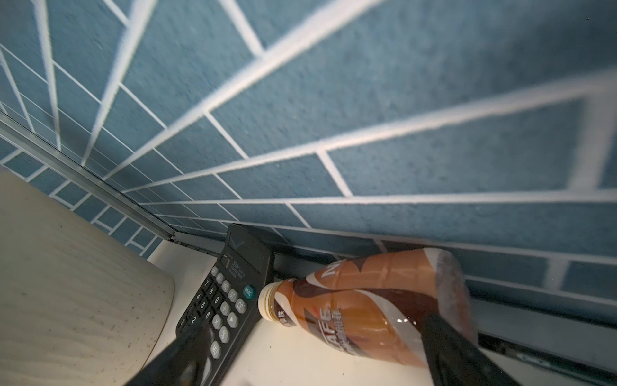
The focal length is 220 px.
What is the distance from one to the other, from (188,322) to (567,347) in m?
0.334

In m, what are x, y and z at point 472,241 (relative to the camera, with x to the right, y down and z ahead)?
(0.085, 0.020, 0.117)

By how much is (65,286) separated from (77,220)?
96mm

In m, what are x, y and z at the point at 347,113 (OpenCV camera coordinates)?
(0.014, -0.034, 0.089)

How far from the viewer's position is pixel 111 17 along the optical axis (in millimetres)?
106

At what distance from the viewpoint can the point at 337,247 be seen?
0.689 feet

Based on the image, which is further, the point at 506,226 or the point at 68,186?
the point at 68,186

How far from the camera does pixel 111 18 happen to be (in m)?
0.106

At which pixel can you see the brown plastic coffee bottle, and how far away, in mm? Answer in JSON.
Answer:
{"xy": [367, 300], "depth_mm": 118}

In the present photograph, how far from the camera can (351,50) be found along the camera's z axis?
0.233ft

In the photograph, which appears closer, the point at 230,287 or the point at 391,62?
the point at 391,62

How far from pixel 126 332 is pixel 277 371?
224 millimetres

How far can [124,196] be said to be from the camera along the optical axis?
0.521 m

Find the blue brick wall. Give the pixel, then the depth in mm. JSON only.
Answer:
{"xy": [401, 133], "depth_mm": 86}

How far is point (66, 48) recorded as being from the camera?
145mm

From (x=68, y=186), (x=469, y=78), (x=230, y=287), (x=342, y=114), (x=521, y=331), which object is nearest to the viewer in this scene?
(x=469, y=78)

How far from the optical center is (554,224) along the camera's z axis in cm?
8.7

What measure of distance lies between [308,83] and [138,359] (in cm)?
37.5

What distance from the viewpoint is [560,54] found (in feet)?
0.170
